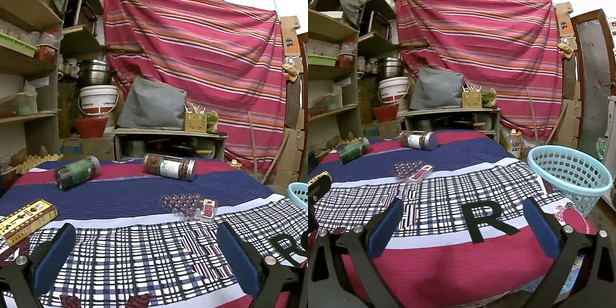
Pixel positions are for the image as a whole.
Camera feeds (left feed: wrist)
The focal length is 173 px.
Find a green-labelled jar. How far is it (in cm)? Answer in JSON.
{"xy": [76, 172], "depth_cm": 41.0}
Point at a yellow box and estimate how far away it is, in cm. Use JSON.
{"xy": [26, 221], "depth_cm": 23.4}
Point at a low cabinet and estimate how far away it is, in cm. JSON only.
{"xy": [169, 142], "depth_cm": 122.6}
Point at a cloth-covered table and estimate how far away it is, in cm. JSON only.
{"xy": [145, 263], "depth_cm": 19.9}
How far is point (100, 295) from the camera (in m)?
0.152
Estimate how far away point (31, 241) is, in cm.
21.8
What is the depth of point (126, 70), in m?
1.280
